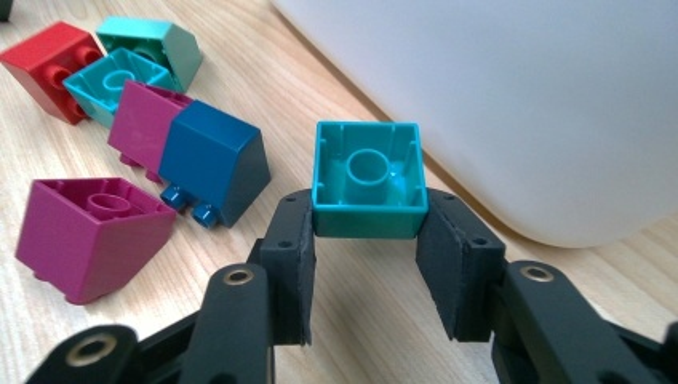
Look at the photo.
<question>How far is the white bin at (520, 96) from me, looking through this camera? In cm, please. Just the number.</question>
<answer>9.7</answer>
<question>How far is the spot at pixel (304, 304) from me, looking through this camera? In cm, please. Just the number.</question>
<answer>7.6</answer>
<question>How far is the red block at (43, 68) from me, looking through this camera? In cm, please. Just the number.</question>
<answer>14.4</answer>
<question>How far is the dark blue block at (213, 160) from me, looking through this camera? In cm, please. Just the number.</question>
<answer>12.3</answer>
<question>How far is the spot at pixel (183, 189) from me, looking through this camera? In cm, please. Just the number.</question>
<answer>13.4</answer>
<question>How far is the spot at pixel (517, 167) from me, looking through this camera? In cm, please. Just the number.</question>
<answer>11.2</answer>
